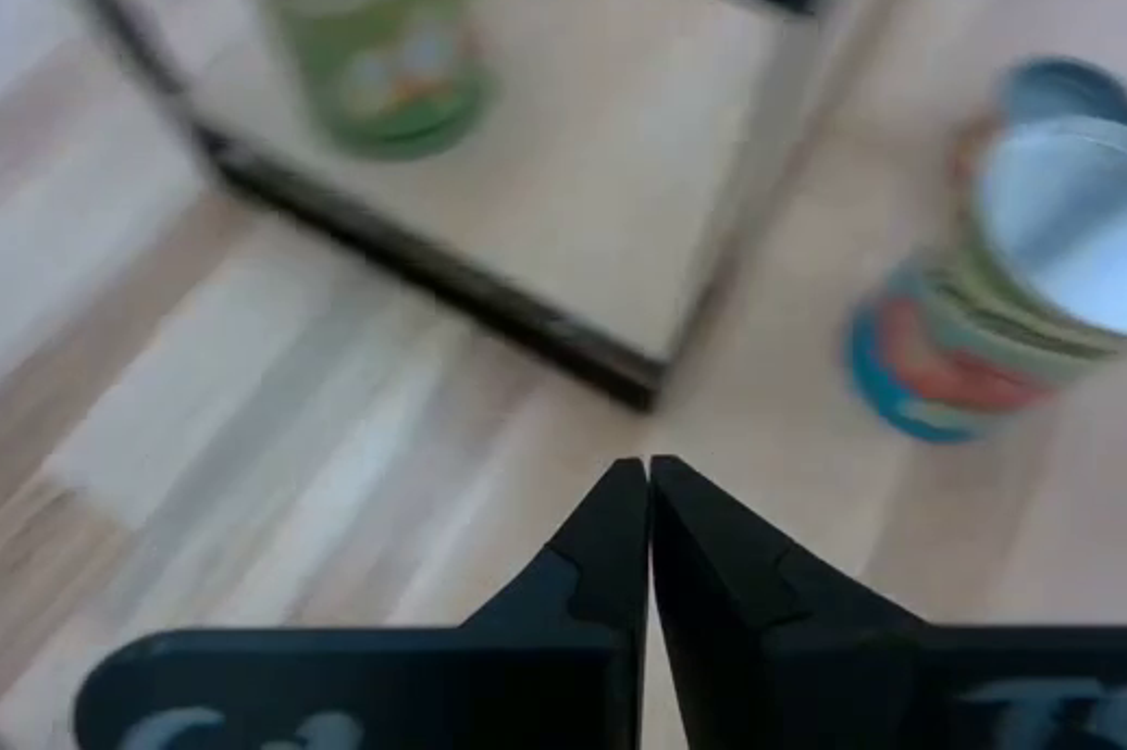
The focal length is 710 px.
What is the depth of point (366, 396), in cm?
25.8
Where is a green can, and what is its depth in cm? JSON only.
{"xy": [373, 22], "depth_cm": 19.1}
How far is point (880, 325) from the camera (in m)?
0.244
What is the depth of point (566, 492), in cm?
24.8
